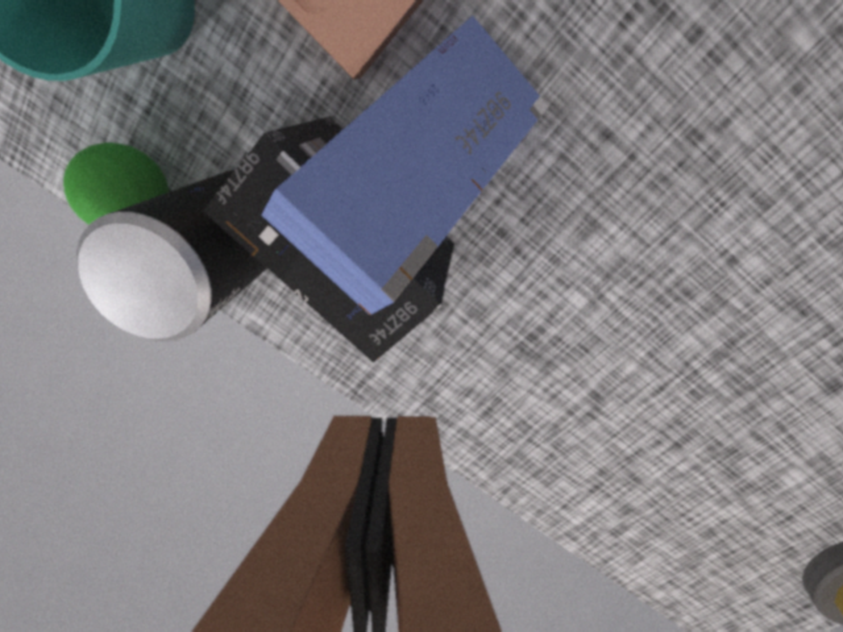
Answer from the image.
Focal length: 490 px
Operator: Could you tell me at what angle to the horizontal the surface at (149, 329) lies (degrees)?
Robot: 2°
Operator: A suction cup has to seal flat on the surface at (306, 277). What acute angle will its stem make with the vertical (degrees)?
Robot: 0°
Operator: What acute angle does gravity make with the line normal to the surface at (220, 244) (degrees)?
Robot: 90°
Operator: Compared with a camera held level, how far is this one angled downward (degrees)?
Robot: 63°
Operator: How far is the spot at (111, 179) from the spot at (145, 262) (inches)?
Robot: 4 inches
